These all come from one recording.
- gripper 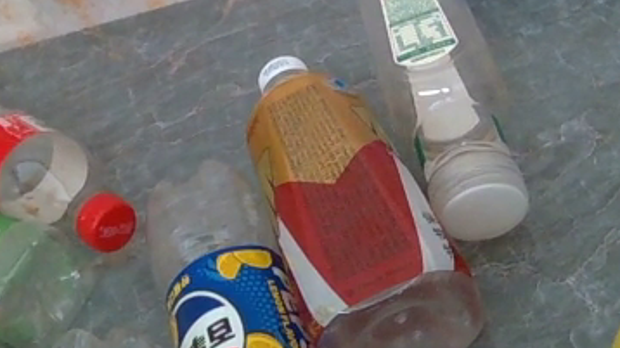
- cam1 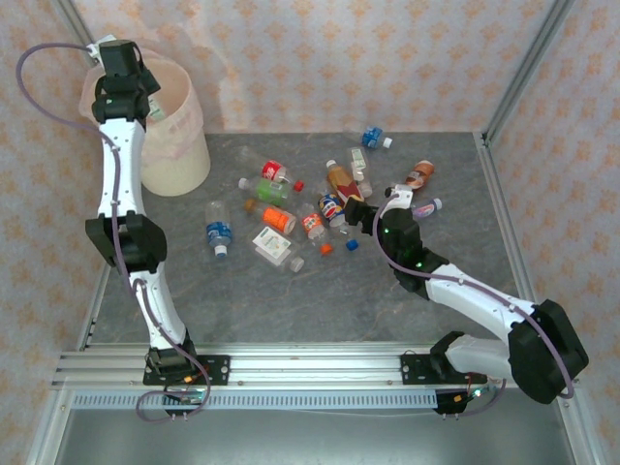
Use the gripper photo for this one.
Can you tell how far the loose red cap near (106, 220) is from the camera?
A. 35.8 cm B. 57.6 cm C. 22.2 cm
A.
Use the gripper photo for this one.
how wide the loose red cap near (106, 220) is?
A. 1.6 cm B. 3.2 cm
B.
